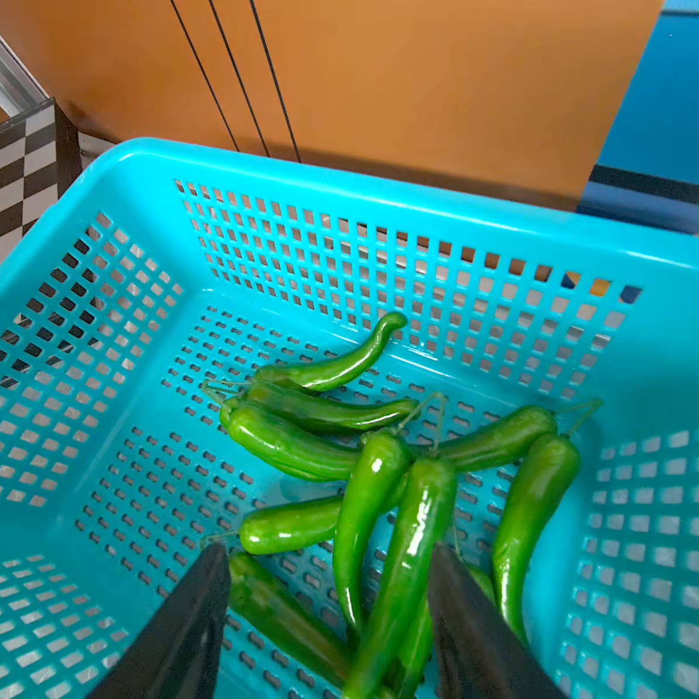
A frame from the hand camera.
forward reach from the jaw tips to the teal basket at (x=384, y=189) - 13.1 cm
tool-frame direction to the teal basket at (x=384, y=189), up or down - up
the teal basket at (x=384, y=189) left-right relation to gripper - right
